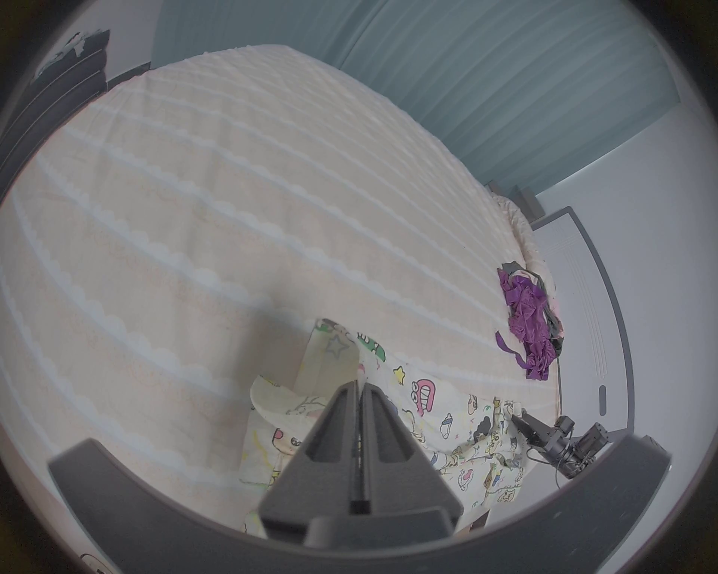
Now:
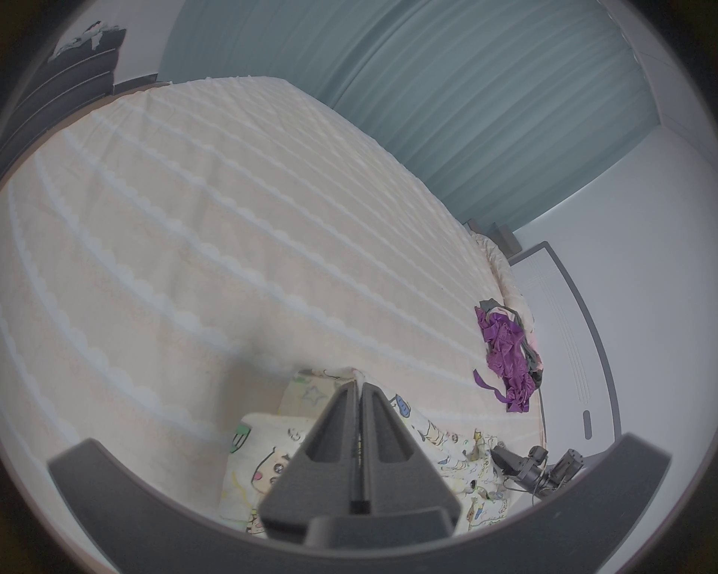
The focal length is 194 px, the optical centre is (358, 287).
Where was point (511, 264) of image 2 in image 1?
[533, 228]
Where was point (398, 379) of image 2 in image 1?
[421, 336]
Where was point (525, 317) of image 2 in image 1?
[548, 283]
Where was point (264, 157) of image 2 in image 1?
[273, 117]
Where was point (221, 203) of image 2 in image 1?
[233, 162]
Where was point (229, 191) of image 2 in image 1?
[240, 151]
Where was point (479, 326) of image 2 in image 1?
[502, 288]
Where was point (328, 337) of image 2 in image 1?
[350, 290]
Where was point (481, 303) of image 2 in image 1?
[504, 265]
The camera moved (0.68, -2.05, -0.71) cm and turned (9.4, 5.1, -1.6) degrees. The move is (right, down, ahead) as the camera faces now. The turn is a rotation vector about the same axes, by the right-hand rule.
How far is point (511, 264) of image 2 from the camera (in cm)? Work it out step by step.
In image 1: (533, 228)
Lens distortion: too large to triangulate
Depth by eye ≈ 131.2 cm
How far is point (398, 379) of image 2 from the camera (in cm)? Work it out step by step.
In image 1: (421, 336)
Lens distortion: small
Without the rotation = (421, 336) rotated by (-9.4, -5.1, 1.6) degrees = (404, 372)
Disparity in y = 372 − 379 = -7 px, too small to triangulate
Depth by eye ≈ 26.0 cm
